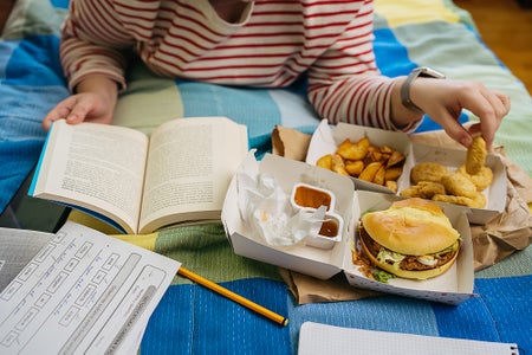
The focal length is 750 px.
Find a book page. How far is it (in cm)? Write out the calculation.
Pixel: (95, 169)
Edge pixels: (45, 149), (141, 189)
Size in the image = sqrt((141 - 45)**2 + (189 - 149)**2) = 104 px
Real size ~ 11.9 cm
Depth = focal length * real size / size in the image = 750 * 11.9 / 104 = 85.8 cm
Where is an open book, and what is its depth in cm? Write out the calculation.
Pixel: (142, 169)
Edge pixels: (33, 179), (241, 160)
Size in the image = sqrt((241 - 33)**2 + (179 - 160)**2) = 209 px
Real size ~ 24.1 cm
Depth = focal length * real size / size in the image = 750 * 24.1 / 209 = 86.5 cm
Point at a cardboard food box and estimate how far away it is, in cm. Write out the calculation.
Pixel: (341, 251)
Edge pixels: (227, 194), (471, 279)
Size in the image = sqrt((471 - 227)**2 + (279 - 194)**2) = 258 px
Real size ~ 27.5 cm
Depth = focal length * real size / size in the image = 750 * 27.5 / 258 = 79.9 cm
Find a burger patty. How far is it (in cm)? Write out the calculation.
Pixel: (407, 259)
Edge pixels: (361, 237), (446, 263)
Size in the image = sqrt((446 - 361)**2 + (263 - 237)**2) = 89 px
Real size ~ 9.2 cm
Depth = focal length * real size / size in the image = 750 * 9.2 / 89 = 77.5 cm
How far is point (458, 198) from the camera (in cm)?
83.8
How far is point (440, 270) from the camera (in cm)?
78.4
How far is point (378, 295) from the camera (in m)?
0.787
